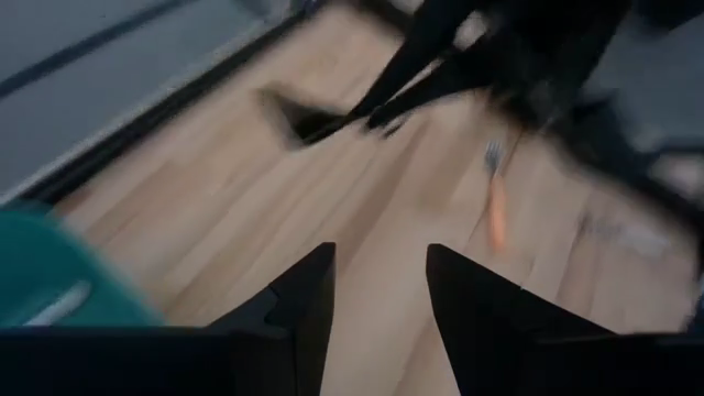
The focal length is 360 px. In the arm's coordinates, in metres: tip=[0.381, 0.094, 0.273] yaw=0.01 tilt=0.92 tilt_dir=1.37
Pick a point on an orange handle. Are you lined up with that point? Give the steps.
Orange handle: pixel (497, 196)
Spot straight below the gripper: (290, 366)
Gap right in the picture ≈ 0.270 m
Gap up in the picture ≈ 0.227 m
Picture right, in the arm's axes = (cos(yaw), sin(yaw)) = (cos(0.01), sin(0.01)) = (1.000, 0.010)
Picture up, in the arm's axes = (-sin(yaw), cos(yaw)) = (-0.010, 1.000)
Move = gap right · picture right + gap up · picture up = 0.270 · (1.000, 0.010) + 0.227 · (-0.010, 1.000) = (0.268, 0.230) m
New position = tip + move = (0.381, 0.094) + (0.268, 0.230) = (0.649, 0.324) m
Distance to move = √(0.268² + 0.230²) = 0.353 m
Lined up (within 0.02 m)? 0.353 ≥ 0.02, so no
